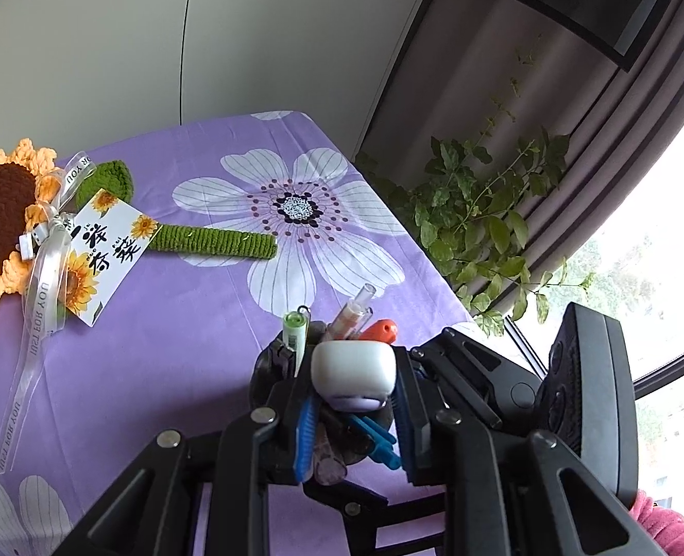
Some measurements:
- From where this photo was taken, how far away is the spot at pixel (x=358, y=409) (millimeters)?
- The depth of the spot at pixel (x=358, y=409) is 101 mm.
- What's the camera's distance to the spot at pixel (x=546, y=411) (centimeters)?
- The spot at pixel (x=546, y=411) appears at a camera distance of 10.1 cm.
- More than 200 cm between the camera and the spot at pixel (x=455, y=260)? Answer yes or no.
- No.
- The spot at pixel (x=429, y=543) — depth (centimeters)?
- Along the camera's viewing axis, the spot at pixel (x=429, y=543) is 9.9 cm out.
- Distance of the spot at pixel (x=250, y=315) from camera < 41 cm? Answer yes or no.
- Yes.
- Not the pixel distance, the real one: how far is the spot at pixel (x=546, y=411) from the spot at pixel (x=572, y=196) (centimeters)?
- Measured in 3D, the distance from the spot at pixel (x=546, y=411) to the spot at pixel (x=572, y=196) is 63.4 cm.
